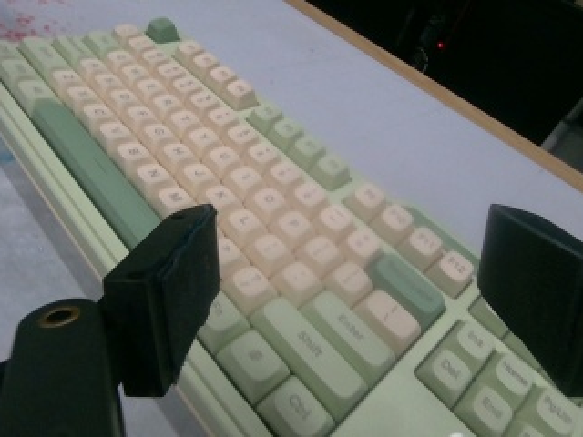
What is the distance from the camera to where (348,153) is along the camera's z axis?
30.5 centimetres

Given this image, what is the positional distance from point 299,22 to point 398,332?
434 millimetres

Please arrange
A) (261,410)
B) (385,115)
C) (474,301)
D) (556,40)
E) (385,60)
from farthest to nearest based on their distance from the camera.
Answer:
1. (556,40)
2. (385,60)
3. (385,115)
4. (474,301)
5. (261,410)

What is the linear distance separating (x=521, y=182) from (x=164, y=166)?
0.982ft

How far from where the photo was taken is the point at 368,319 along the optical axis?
164mm

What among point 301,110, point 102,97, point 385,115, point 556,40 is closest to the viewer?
point 102,97

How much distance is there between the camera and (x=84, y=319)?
67 mm

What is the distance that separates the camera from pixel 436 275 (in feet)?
0.61

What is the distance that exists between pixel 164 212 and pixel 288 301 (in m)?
0.07

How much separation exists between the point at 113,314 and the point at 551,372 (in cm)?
8.3

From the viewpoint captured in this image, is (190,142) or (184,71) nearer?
(190,142)

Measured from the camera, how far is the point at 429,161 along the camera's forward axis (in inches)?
12.86

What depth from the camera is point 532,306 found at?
8.0 cm

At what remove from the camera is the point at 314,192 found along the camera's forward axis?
20.4cm

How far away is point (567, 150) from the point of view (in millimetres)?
1413

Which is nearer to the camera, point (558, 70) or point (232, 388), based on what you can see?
point (232, 388)

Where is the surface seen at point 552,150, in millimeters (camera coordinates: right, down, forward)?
(1003, -262, 1446)

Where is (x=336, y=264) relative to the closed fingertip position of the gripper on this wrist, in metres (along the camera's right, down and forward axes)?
(0.004, 0.013, 0.069)

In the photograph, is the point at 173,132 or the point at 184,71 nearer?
the point at 173,132

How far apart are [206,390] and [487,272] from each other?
3.97 inches

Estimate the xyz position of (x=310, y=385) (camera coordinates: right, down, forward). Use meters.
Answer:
(0.007, 0.060, 0.142)

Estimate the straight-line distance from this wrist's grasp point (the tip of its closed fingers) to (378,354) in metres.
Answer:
0.06

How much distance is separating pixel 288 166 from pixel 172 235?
0.14 metres

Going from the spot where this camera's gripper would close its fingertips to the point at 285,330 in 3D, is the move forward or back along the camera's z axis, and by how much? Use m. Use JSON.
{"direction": "forward", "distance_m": 0.039}

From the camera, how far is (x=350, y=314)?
16.2 cm

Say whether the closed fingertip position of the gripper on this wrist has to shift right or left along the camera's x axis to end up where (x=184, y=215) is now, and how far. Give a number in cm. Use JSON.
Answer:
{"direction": "left", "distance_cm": 4.1}

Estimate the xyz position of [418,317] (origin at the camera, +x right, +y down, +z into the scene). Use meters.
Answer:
(0.055, 0.043, 0.169)
